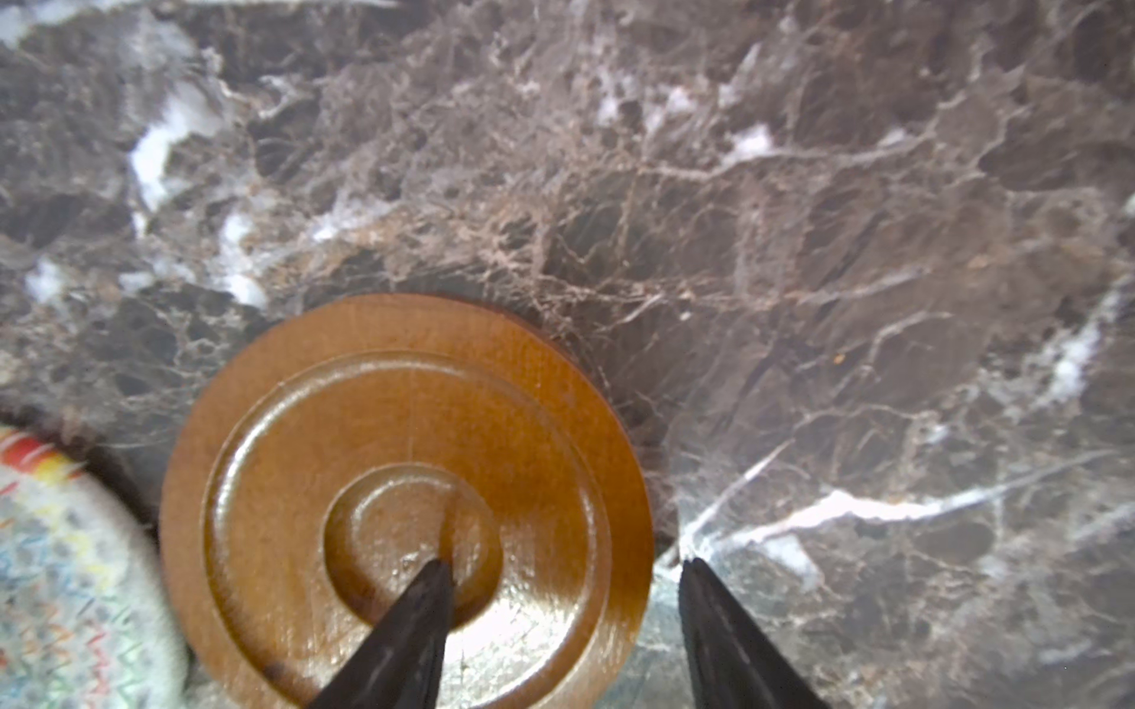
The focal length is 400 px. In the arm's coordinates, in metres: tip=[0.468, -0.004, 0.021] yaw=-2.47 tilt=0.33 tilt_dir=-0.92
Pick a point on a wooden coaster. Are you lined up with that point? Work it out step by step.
Wooden coaster: at (399, 434)
Going straight down, the gripper lands at: (559, 582)
Gap right in the picture ≈ -0.034 m
Gap up in the picture ≈ 0.035 m
Picture right, in the arm's axes = (cos(yaw), sin(yaw)) = (cos(-2.47), sin(-2.47)) = (-0.783, -0.622)
Picture up, in the arm's axes = (-sin(yaw), cos(yaw)) = (0.622, -0.783)
Move = gap right * picture right + gap up * picture up = -0.034 * (-0.783, -0.622) + 0.035 * (0.622, -0.783) = (0.048, -0.006) m
Goal = tip + move = (0.468, -0.004) + (0.048, -0.006) = (0.516, -0.010) m
Length of the move = sqrt(0.048^2 + (-0.006)^2) = 0.048 m
Lined up (within 0.02 m)? 0.048 >= 0.02, so no
